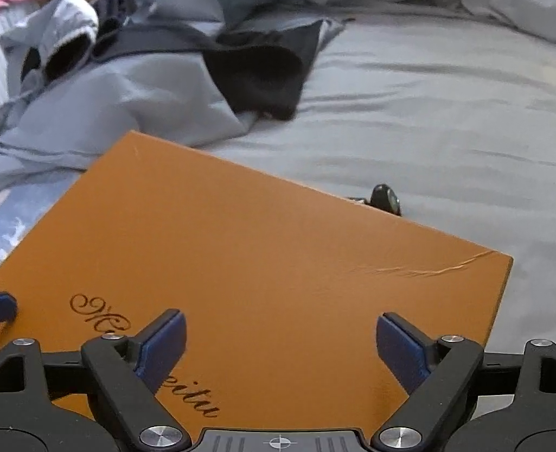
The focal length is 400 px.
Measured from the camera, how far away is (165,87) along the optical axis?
496mm

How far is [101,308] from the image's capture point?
18.7 centimetres

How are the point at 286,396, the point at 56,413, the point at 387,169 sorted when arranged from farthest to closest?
the point at 387,169, the point at 286,396, the point at 56,413

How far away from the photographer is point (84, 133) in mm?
504

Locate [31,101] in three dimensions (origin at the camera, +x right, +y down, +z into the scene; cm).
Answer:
(-41.5, -20.8, 57.5)

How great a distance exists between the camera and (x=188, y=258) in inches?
7.87

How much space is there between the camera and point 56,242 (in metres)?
0.224

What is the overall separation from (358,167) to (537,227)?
7.70 inches

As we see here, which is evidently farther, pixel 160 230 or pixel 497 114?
pixel 497 114

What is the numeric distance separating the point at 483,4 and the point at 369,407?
0.803 m

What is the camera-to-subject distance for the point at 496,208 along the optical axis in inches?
13.83

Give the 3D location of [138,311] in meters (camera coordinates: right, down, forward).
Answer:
(-0.066, 0.040, 0.183)

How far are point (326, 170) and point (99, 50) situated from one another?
39.3cm

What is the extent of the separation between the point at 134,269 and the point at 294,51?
0.500 meters

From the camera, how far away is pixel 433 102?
1.592 ft

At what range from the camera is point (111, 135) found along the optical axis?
0.495m

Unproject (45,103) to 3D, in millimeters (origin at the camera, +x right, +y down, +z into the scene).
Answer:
(-362, -189, 541)

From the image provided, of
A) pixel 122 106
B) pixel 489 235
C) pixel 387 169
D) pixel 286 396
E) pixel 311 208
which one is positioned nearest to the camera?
pixel 286 396

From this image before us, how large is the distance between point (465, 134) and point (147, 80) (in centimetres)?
40.3

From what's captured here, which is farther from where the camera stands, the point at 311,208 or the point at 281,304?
the point at 311,208

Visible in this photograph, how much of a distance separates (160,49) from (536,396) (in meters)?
0.561

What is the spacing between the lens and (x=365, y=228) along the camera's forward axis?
0.641 ft

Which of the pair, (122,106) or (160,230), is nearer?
(160,230)
